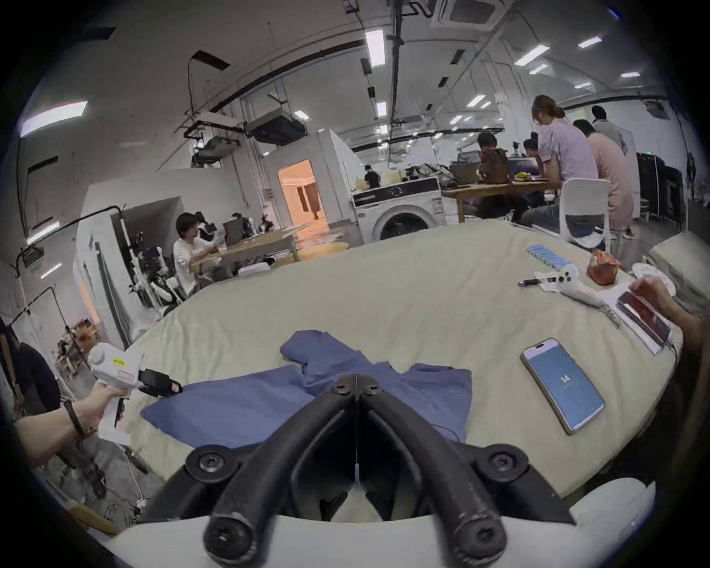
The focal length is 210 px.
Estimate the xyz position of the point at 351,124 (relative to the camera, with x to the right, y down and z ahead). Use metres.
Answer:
(-0.124, -5.892, 6.323)

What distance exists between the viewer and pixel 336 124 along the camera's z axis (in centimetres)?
629.5

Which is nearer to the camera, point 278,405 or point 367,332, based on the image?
point 278,405

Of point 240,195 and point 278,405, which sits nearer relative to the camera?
point 278,405

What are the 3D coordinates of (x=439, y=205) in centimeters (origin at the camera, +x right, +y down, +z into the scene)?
(55.5, -52.0, 125.3)

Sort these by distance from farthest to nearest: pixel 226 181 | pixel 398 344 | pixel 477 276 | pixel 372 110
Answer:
pixel 372 110, pixel 226 181, pixel 477 276, pixel 398 344

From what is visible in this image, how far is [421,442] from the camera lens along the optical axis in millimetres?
62

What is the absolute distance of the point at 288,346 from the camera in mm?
407

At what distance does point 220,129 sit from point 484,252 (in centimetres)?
661.1

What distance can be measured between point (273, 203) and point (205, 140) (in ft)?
9.680

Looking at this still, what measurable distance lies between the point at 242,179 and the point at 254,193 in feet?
2.074

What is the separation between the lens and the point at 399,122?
20.179 ft

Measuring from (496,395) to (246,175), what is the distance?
6.930m

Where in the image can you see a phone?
(562, 385)

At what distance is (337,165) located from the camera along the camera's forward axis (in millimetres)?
5582

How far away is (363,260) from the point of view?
2.812 feet

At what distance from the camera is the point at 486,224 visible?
909mm

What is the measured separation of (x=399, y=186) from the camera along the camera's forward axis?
1.249 metres
